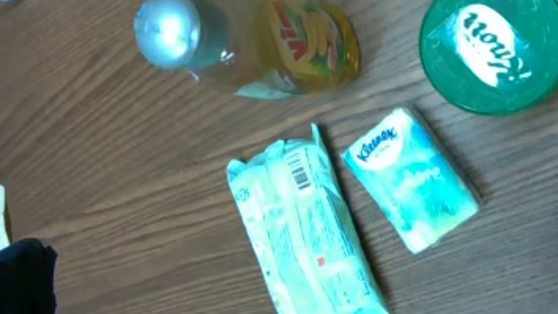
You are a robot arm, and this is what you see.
**Question:** Exchanging the bottle at column 262, row 43 with the shiny silver cap at column 178, row 30, does the bottle at column 262, row 43 travel toward the image's left or right side?
**Answer:** left

**Question:** Suppose a hand passes sideways just in front of the lens, blocking the shiny silver cap at column 178, row 30 later than the snack packet at column 284, row 186. From which side, right or left, did it enter?
**Answer:** right

**Question:** Working leftmost-first in the camera view, which should be grasped before the other, the lid at column 494, row 33 or the bottle at column 262, row 43?
**Answer:** the bottle

**Question:** If the lens is focused on the snack packet at column 284, row 186, should I tell the photographer to turn the focus nearer or farther to sharpen the lid at column 494, row 33?
**Answer:** nearer

**Question:** Does the left side of the frame lie nearer to the lid at column 494, row 33 than the right side does?
**Answer:** no

**Question:** Compared with the bottle at column 262, row 43, does the snack packet at column 284, row 186 need the focus ring turned more toward infinity?
**Answer:** yes

